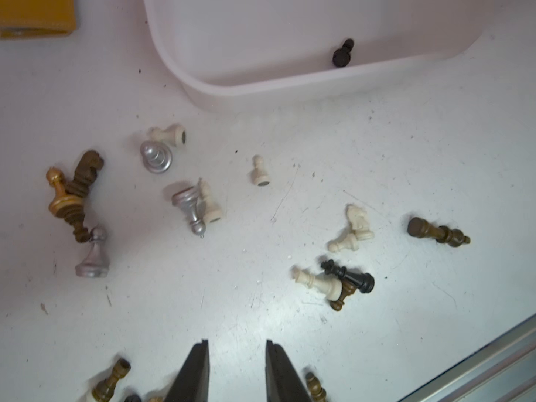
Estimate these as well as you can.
fingertips to the black pawn at (341, 57): right 10 cm, up 11 cm and forward 20 cm
the yellow wallet above/below tool axis (wrist cam): up 13 cm
the brass-gold pawn at (318, 391) in-plane end effector correction: right 8 cm and down 15 cm
fingertip advance needed to reach the brass-gold pawn at (318, 391): 7 cm
the yellow wallet along-axis offset from the fingertips: 18 cm
the yellow wallet lateral offset from the fingertips: left 19 cm
